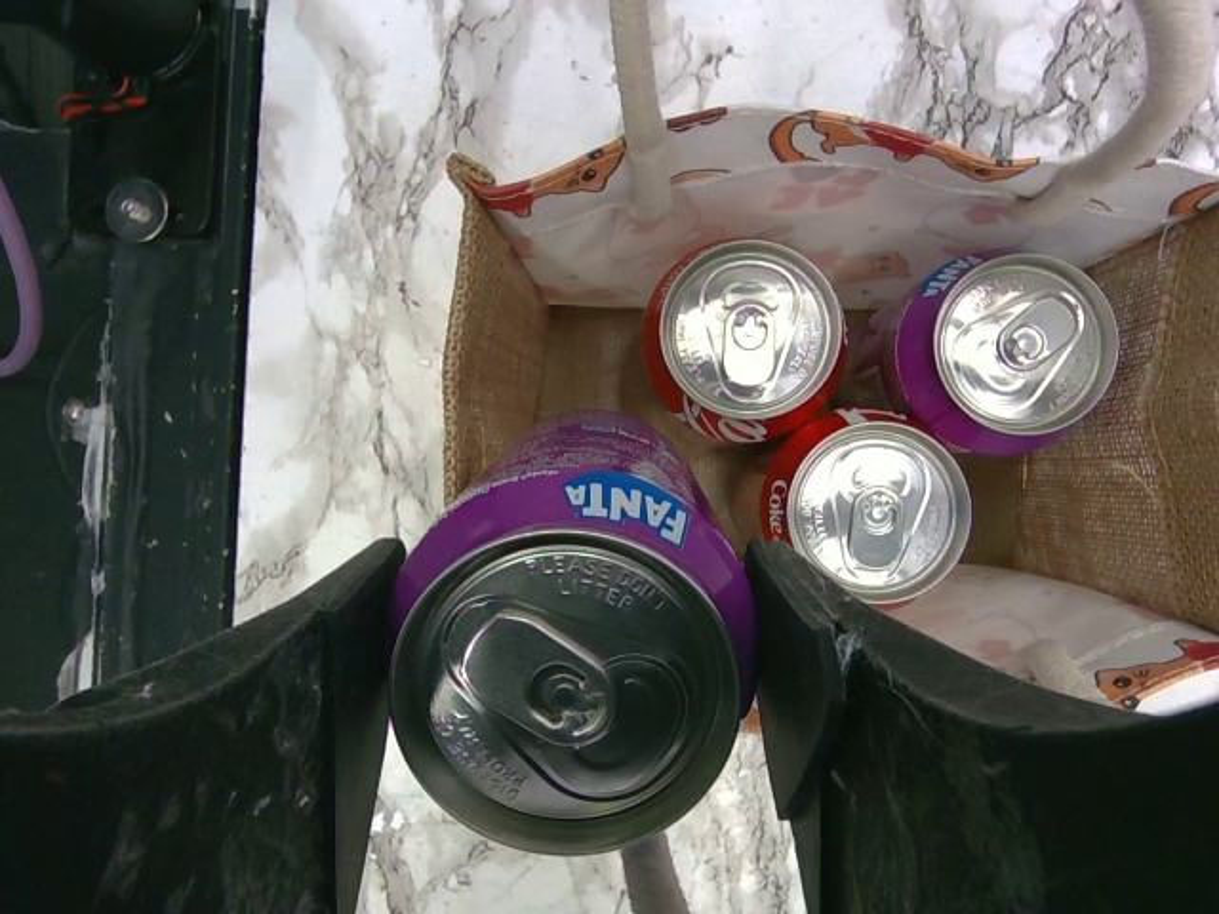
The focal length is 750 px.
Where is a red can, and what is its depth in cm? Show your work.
Position in the image: (743, 324)
Opposite edges: (744, 240), (744, 442)
Span in pixels = 442 - 240 = 202 px
True span ≈ 6.1 cm
Distance = focal length · true span / span in pixels = 750 · 6.1 / 202 = 22.6 cm
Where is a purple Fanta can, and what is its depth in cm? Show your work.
Position in the image: (574, 667)
Opposite edges: (445, 514), (711, 779)
Span in pixels = √((711 - 445)² + (779 - 514)²) = 375 px
True span ≈ 6.0 cm
Distance = focal length · true span / span in pixels = 750 · 6.0 / 375 = 12.0 cm
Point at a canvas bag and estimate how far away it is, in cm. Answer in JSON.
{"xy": [1111, 513], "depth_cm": 22.1}
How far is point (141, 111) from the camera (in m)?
0.349
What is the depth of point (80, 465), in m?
0.353
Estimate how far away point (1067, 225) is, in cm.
21.0
